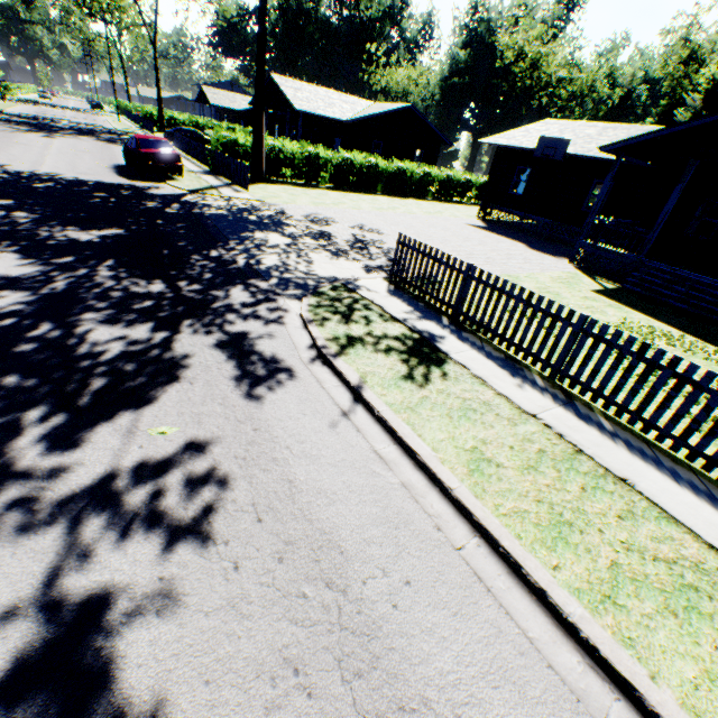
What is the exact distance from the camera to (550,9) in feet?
245

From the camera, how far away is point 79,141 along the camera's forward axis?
79.8 ft

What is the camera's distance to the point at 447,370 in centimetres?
588

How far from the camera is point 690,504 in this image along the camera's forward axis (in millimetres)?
4180

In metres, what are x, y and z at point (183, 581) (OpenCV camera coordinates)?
(-1.32, 1.67, 2.70)

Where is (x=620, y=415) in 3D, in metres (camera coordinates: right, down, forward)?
(4.03, 0.87, 5.53)

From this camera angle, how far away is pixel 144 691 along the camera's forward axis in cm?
216

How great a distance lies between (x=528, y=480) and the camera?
406 centimetres

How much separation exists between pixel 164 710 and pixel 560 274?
16.0 m

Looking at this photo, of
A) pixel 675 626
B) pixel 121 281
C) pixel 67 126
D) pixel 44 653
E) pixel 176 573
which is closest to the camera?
pixel 44 653

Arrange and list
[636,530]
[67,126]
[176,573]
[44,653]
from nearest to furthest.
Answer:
[44,653]
[176,573]
[636,530]
[67,126]

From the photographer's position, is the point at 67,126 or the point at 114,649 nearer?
the point at 114,649

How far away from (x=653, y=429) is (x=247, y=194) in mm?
17660

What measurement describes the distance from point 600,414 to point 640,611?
3.16 metres

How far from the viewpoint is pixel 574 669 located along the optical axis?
2652 mm

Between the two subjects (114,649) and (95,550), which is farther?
(95,550)

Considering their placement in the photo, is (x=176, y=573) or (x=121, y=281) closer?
(x=176, y=573)

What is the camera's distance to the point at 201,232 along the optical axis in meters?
10.6

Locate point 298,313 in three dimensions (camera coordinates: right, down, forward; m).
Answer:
(-1.17, -0.88, 6.99)

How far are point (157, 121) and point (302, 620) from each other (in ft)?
199

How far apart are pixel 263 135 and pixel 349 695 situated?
2434 centimetres

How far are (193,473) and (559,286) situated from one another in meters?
12.8

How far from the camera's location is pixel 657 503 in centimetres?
411
